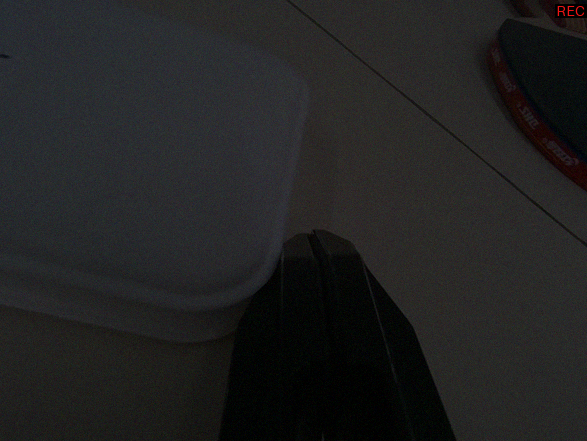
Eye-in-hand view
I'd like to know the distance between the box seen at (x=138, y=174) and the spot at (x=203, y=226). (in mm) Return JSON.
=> {"estimate_mm": 19}
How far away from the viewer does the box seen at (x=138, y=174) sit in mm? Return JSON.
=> {"estimate_mm": 80}
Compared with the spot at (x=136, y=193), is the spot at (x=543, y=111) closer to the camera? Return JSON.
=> {"estimate": false}
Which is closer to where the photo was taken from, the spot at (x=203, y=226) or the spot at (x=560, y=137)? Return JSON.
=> {"estimate": "spot at (x=203, y=226)"}
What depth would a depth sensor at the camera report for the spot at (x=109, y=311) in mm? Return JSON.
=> {"estimate_mm": 75}
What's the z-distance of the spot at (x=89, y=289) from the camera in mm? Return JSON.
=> {"estimate_mm": 68}
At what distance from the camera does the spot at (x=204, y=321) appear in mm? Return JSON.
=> {"estimate_mm": 76}
